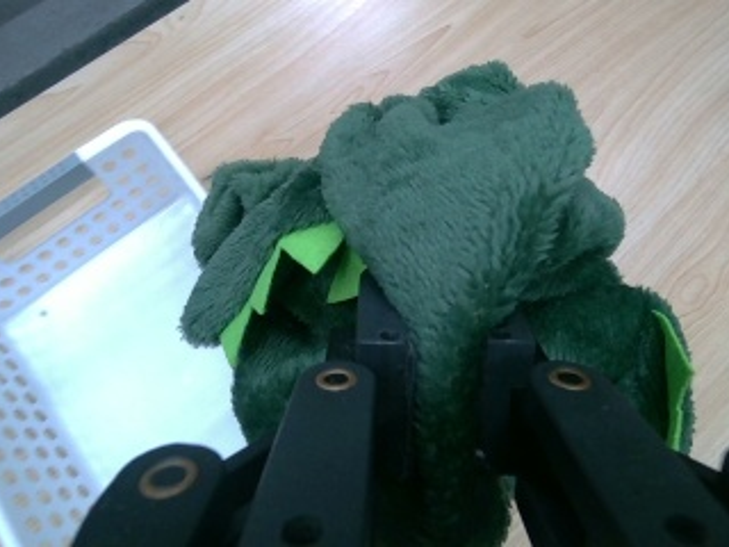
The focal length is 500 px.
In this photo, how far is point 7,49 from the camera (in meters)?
1.26

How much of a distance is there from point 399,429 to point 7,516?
0.799 ft

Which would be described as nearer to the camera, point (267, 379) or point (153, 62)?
point (267, 379)

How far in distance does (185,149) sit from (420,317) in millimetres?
359

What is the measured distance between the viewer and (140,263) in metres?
0.35

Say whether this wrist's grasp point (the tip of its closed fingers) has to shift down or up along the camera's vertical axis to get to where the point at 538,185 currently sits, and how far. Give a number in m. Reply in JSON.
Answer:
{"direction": "up", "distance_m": 0.022}

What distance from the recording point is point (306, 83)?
15.87 inches

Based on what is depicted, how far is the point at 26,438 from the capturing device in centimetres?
27.9

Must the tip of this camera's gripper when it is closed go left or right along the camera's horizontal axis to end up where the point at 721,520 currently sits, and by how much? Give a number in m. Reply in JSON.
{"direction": "right", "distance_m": 0.022}

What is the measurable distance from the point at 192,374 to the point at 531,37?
0.37 m

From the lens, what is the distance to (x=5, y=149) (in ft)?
1.32

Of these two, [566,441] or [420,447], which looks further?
[420,447]

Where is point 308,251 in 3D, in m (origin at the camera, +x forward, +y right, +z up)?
(0.099, -0.011, 0.004)

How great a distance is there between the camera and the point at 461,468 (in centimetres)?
8.2

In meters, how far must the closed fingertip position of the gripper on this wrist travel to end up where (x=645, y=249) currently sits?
0.28

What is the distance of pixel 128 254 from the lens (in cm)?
35.5

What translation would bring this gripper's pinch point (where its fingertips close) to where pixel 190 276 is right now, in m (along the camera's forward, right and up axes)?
(0.233, -0.133, 0.005)

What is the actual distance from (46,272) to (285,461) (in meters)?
0.35

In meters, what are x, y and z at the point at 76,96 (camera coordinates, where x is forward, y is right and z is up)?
(0.416, -0.241, 0.148)

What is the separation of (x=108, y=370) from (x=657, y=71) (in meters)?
0.46

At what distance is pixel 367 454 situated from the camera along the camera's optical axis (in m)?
0.06

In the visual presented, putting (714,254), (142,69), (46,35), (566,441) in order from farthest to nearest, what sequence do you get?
(46,35)
(142,69)
(714,254)
(566,441)

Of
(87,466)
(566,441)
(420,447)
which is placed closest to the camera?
(566,441)

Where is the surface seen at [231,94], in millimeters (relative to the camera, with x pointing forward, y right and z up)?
(404, -109, 146)

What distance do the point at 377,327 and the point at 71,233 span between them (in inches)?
12.53

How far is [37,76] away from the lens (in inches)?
48.32
